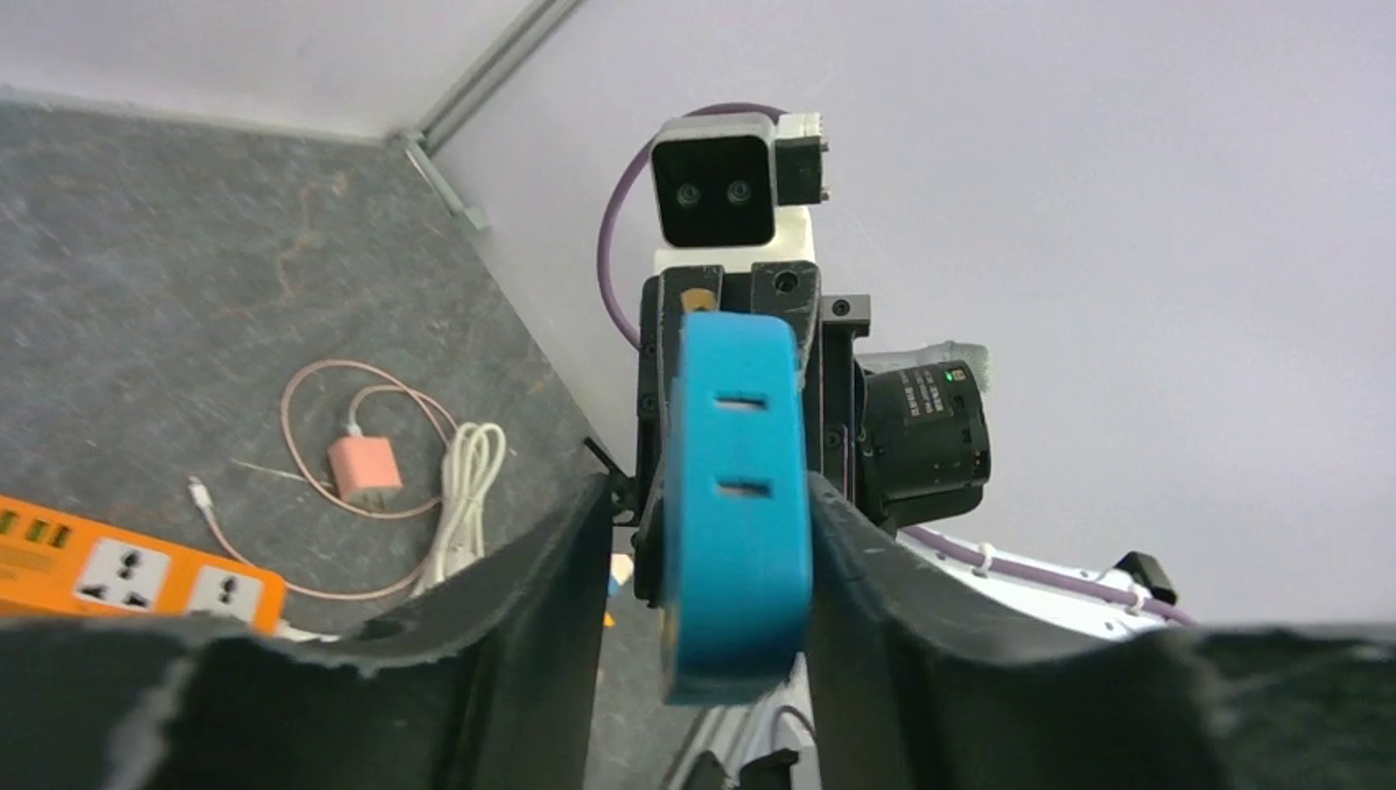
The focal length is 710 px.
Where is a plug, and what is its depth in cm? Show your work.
Position in the image: (361, 453)
Opposite edges: (352, 431), (375, 507)
Span in pixels = √((375 - 352)² + (507 - 431)²) = 79 px
True span ≈ 6.1 cm
Distance from the camera = focal length × true span / span in pixels = 710 × 6.1 / 79 = 54.8 cm
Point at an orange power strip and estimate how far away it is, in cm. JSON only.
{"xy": [84, 568], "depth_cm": 35.5}
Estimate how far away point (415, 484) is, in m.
0.589
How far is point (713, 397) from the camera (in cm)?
11.1
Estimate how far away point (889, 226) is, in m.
0.731
